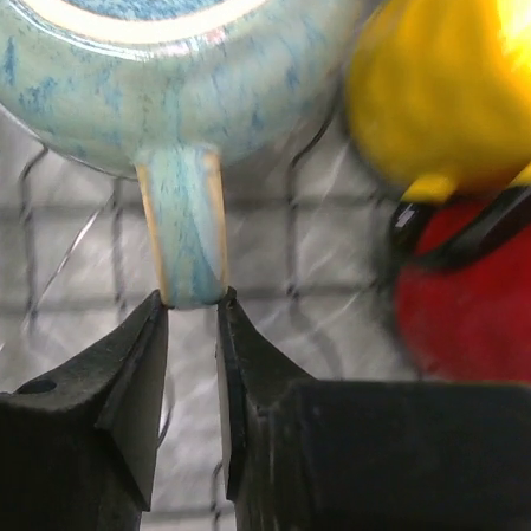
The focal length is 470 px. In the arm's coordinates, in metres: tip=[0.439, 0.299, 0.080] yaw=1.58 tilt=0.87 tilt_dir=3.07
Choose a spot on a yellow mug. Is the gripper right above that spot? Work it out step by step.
Yellow mug: at (462, 76)
Where the gripper would land: (190, 303)
Offset right in the image ≈ 0.070 m
Offset up in the image ≈ 0.064 m
Image right, in the arm's axes = (cos(yaw), sin(yaw)) = (cos(1.58), sin(1.58)) = (-0.009, 1.000)
Image up, in the arm's axes = (-sin(yaw), cos(yaw)) = (-1.000, -0.009)
Move = offset right × image right + offset up × image up = 0.070 × (-0.009, 1.000) + 0.064 × (-1.000, -0.009) = (-0.065, 0.069) m
New position = tip + move = (0.439, 0.299) + (-0.065, 0.069) = (0.374, 0.368) m
Length of the move = √((-0.065)² + 0.069²) = 0.095 m
Lined up (within 0.02 m)? 0.095 ≥ 0.02, so no
